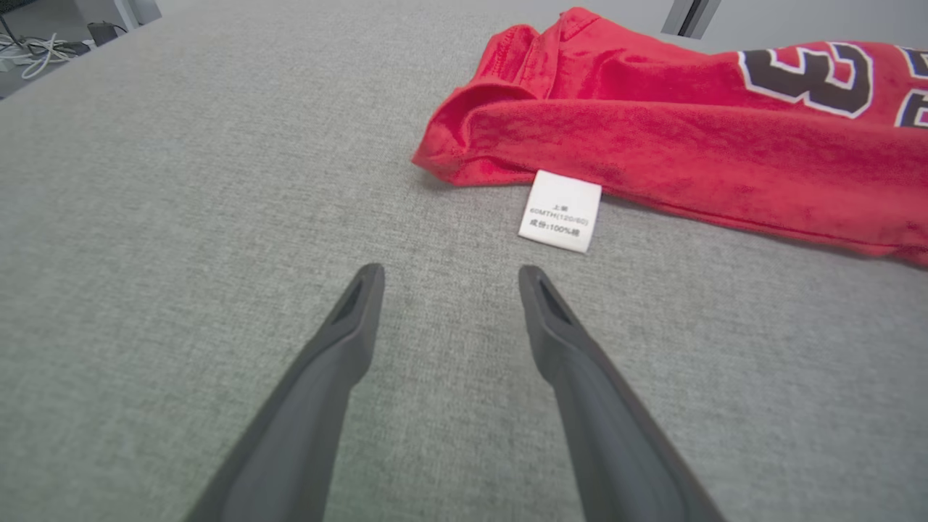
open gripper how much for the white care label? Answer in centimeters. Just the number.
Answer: 2.7
